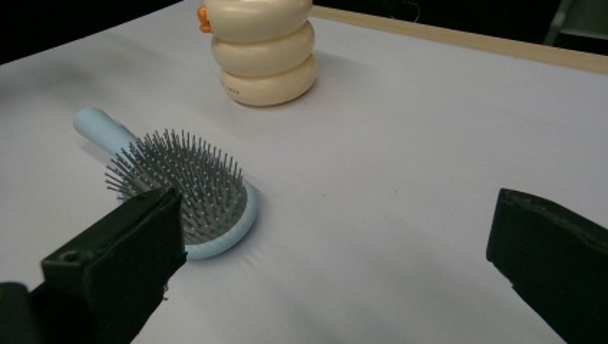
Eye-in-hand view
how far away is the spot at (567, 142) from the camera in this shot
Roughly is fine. approximately 9 in
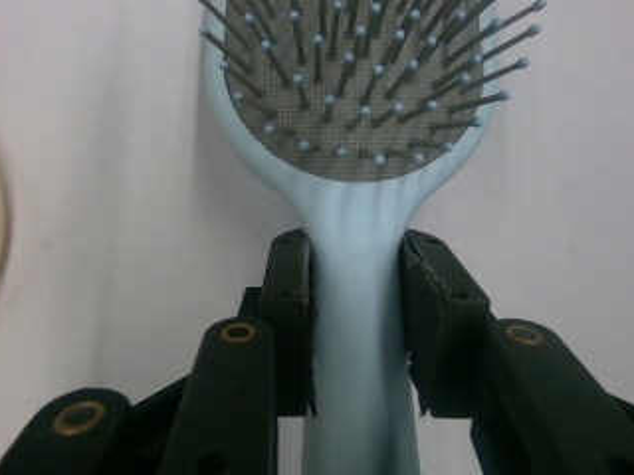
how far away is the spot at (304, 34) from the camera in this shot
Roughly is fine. approximately 3 in
